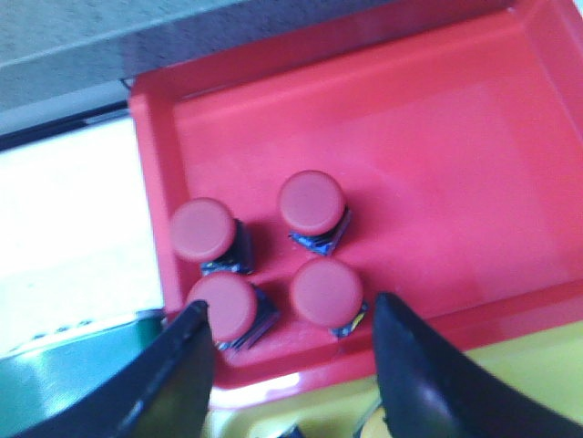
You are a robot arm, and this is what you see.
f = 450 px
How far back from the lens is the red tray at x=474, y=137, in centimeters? 32.9 cm from the camera.
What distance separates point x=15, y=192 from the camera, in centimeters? I'd say 36.0 cm.
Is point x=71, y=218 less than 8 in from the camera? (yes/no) no
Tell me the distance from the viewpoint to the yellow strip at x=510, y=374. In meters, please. I'd estimate 0.282 m.
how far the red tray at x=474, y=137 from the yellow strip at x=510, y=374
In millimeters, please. Roughly 162 mm.
